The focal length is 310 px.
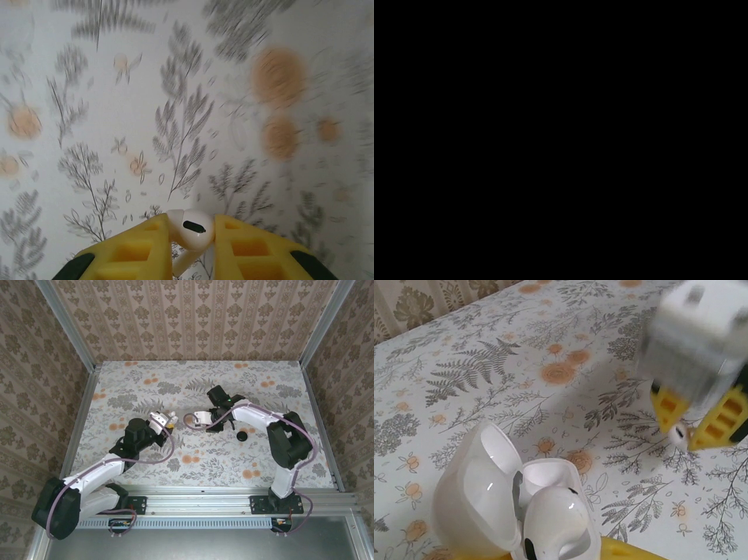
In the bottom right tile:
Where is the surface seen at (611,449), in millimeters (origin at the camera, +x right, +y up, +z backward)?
(49, -29, -299)

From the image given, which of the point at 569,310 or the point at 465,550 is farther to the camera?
the point at 569,310

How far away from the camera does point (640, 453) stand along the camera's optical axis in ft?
0.964

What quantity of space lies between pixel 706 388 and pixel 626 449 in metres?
0.177

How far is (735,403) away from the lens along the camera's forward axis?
0.183m

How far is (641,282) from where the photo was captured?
0.563m

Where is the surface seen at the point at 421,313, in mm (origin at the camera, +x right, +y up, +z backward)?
(-233, 178, -519)

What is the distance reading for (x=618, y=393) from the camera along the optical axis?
35.7 cm

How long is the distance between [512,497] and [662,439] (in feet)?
0.833

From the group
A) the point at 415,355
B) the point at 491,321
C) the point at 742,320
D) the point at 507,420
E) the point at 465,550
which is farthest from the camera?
the point at 491,321

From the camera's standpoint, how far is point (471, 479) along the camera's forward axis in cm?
6.6

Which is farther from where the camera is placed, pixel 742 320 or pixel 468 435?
pixel 742 320

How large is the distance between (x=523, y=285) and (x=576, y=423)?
0.384m

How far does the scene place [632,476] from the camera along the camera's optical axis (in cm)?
27.6

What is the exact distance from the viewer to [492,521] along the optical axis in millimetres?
62

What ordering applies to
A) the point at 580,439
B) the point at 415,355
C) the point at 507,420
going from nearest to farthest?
1. the point at 580,439
2. the point at 507,420
3. the point at 415,355

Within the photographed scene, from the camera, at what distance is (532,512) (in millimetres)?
69

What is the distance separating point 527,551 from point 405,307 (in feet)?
1.760

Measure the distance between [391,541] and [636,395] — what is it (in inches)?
11.13

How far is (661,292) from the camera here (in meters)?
0.529

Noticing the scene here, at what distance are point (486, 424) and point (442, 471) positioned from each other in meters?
0.221

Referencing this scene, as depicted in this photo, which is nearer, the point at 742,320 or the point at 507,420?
the point at 742,320

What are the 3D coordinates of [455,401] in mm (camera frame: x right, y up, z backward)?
(-127, 22, -369)
